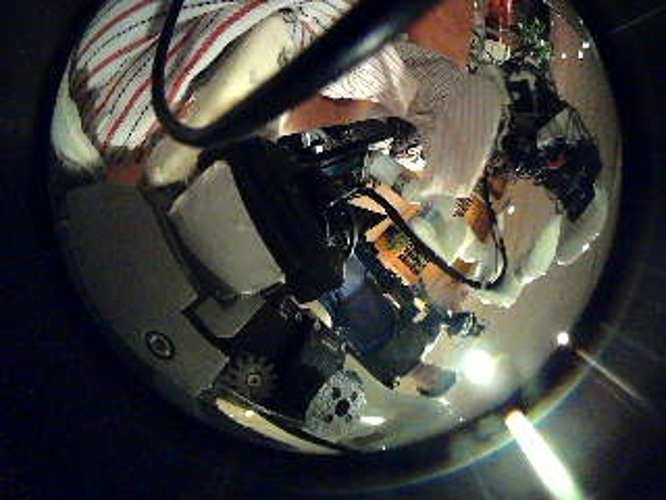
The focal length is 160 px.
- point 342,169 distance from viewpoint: 50 cm.
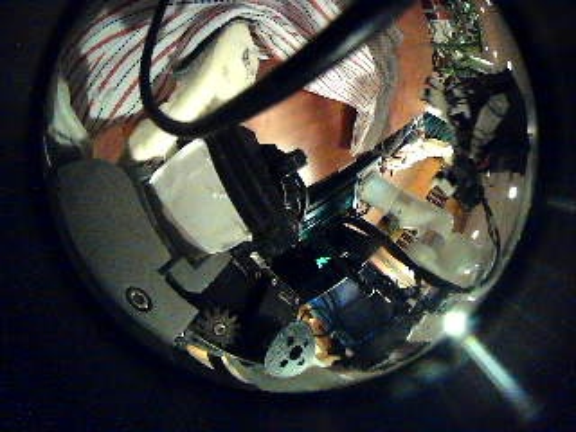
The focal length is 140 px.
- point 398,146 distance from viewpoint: 75 cm.
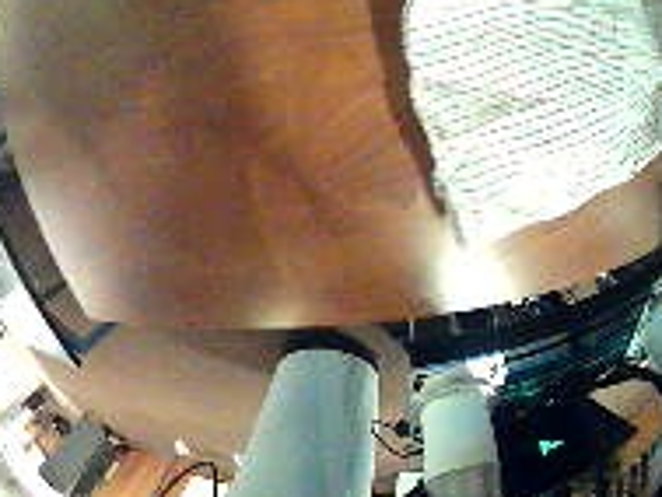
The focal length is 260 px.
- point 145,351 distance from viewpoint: 161 cm.
